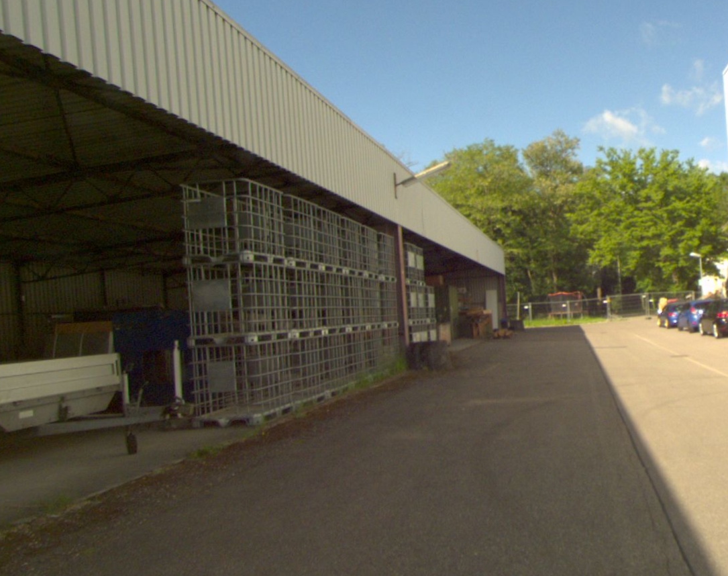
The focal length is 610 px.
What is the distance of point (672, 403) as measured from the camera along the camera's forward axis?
8773 mm

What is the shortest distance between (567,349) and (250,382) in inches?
537

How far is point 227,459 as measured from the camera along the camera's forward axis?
792cm

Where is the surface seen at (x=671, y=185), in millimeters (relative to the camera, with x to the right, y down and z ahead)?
(25323, -8618, 45680)

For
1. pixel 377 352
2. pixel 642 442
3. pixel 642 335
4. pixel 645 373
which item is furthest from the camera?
pixel 642 335

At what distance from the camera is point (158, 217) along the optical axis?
20.7m

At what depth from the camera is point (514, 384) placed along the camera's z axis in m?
12.7

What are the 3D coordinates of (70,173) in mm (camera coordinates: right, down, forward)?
(-5584, -2320, 15119)

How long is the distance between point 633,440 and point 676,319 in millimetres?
25755

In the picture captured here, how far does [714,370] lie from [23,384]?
1239 cm

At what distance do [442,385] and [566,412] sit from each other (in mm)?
4807

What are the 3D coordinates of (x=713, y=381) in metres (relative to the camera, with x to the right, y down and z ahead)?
(7.07, 1.89, 10.88)

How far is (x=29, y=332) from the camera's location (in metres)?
25.4

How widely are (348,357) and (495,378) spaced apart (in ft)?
11.1

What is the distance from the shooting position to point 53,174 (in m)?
15.5

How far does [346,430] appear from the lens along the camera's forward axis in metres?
9.42

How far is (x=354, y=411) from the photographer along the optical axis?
10910mm

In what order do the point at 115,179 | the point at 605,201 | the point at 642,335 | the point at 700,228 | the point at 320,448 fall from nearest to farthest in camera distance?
1. the point at 320,448
2. the point at 115,179
3. the point at 642,335
4. the point at 700,228
5. the point at 605,201

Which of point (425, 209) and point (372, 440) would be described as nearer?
point (372, 440)

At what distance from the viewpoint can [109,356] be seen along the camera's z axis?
424 inches

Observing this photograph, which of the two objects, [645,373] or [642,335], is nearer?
[645,373]

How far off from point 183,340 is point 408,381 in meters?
5.90

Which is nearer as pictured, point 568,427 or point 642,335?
point 568,427
